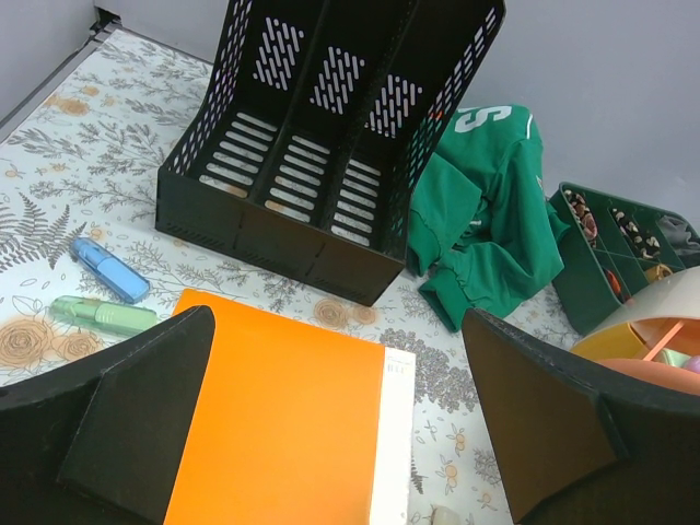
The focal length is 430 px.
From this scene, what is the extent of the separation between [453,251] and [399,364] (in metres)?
0.183

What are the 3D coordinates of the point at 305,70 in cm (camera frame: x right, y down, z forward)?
(-4.5, -24.8, 54.0)

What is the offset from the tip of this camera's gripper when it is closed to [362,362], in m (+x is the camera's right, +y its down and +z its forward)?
(0.023, 0.080, 0.291)

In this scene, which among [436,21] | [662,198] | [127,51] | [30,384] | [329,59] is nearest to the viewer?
[30,384]

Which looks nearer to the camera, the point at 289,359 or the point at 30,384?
the point at 30,384

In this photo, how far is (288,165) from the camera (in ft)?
1.889

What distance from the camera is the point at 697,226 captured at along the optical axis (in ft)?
2.758

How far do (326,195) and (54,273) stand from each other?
12.65 inches

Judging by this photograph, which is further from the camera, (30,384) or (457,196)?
(457,196)

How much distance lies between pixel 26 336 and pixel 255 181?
11.08 inches

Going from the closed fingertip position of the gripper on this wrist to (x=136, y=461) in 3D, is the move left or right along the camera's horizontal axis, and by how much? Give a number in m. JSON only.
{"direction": "left", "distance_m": 0.045}

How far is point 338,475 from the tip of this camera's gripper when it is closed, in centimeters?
27.2

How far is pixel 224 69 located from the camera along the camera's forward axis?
0.478 meters

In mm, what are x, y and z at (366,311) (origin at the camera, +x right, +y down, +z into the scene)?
(29, 51, 492)

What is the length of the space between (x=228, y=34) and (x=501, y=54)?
1.303 ft

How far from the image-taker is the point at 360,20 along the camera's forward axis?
0.498m

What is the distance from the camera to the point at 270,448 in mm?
363

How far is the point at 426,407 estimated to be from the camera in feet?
1.472

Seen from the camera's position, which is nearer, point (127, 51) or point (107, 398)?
point (107, 398)

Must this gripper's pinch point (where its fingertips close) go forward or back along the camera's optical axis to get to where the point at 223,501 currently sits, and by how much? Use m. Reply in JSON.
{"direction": "forward", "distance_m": 0.180}

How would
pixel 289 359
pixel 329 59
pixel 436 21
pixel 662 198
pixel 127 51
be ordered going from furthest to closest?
pixel 662 198 → pixel 127 51 → pixel 329 59 → pixel 436 21 → pixel 289 359

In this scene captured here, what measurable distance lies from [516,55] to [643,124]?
253 mm

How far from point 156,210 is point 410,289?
0.304 m

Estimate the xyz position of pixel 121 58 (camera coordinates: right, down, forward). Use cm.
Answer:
(-30.2, -28.6, 58.3)

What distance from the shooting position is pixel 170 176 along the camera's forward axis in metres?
0.389

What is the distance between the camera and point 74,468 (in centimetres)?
7.4

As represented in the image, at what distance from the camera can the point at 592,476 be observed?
0.243 ft
